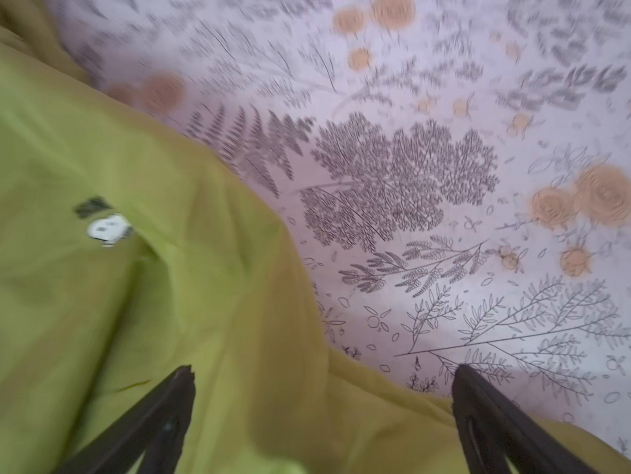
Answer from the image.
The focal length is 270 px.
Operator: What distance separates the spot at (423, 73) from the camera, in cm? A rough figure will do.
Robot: 22 centimeters.
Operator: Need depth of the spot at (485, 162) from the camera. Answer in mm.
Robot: 203 millimeters.
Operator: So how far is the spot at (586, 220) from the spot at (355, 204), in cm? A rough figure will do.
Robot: 17 centimeters.
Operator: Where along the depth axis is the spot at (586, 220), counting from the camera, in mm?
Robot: 189 millimeters.
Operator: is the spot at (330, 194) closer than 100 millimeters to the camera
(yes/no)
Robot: No.
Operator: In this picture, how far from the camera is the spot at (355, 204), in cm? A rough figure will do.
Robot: 21 centimeters.
